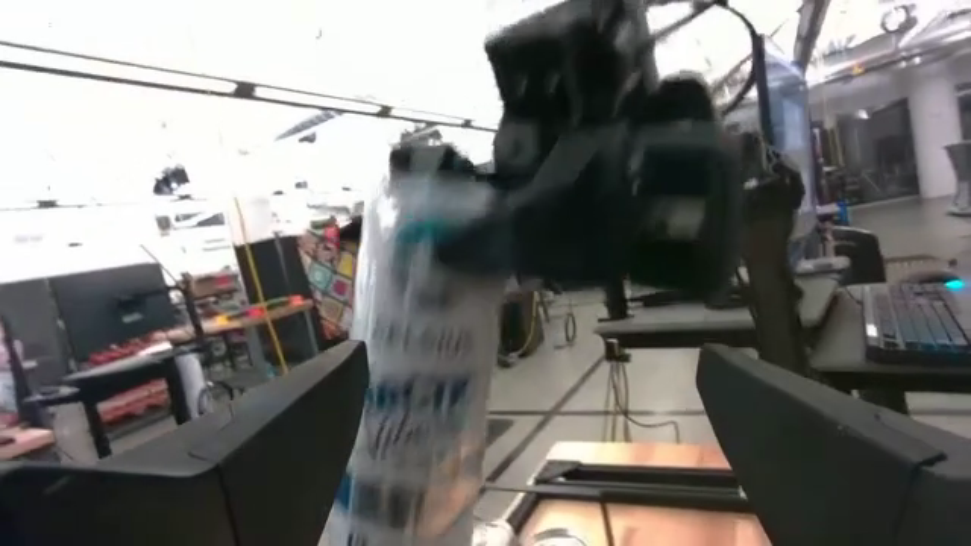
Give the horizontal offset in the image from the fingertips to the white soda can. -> Left: 0.032 m.
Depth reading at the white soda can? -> 0.169 m.
